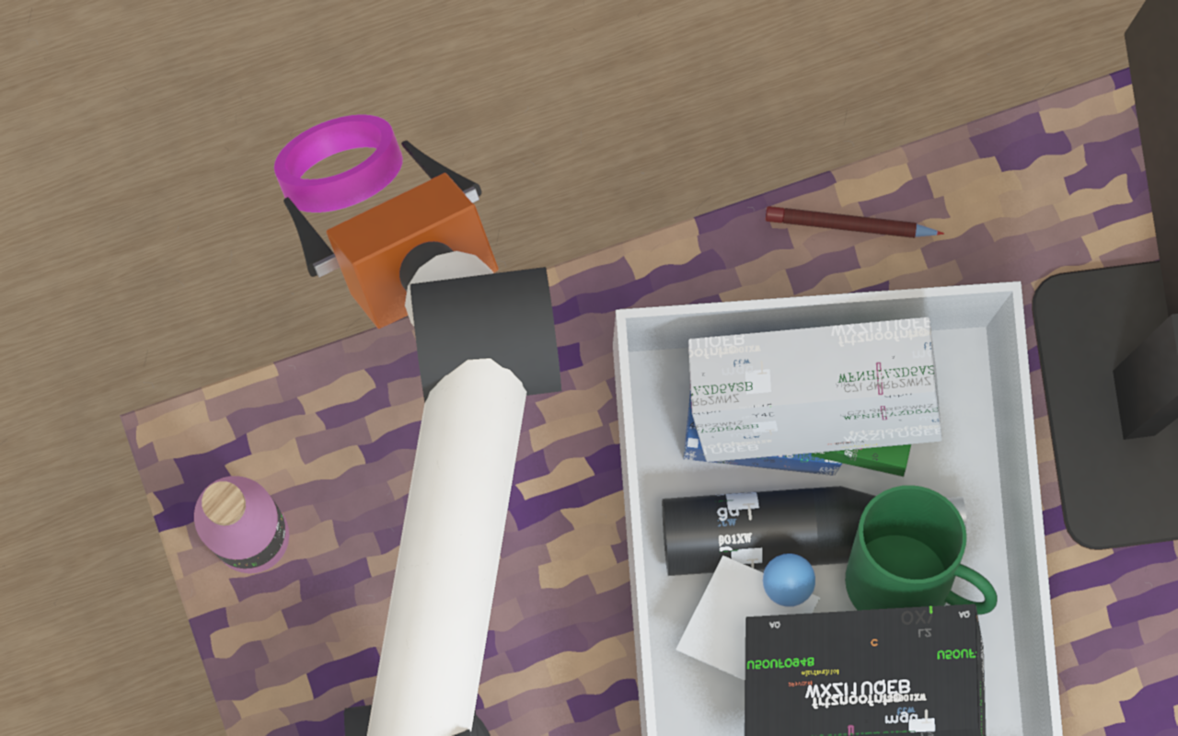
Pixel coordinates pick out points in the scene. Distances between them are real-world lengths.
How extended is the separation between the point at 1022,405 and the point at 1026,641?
193 mm

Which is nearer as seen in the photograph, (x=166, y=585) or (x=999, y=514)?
(x=999, y=514)

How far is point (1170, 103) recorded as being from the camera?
8.372 ft

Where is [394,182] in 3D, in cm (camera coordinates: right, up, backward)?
(-20.3, 19.3, -369.9)

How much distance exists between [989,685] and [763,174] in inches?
41.91

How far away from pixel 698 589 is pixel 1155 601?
35.5 cm

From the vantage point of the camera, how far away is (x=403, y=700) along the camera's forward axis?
2.299m

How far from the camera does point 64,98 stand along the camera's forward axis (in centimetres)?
371.0

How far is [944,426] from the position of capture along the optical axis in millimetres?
2777

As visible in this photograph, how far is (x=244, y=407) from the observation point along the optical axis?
277.8 centimetres

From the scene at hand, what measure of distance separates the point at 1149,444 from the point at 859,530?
0.937ft

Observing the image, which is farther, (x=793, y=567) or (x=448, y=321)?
(x=793, y=567)

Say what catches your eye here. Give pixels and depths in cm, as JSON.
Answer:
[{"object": "marker", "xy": [848, 223], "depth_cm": 279.1}, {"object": "ball", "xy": [789, 580], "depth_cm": 264.9}]

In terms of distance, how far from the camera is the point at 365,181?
263.2 centimetres

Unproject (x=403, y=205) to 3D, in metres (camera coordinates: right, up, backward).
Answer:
(-0.132, 0.116, -2.531)

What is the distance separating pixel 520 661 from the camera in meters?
2.750

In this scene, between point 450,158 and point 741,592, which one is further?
point 450,158

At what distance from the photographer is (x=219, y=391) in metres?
2.779
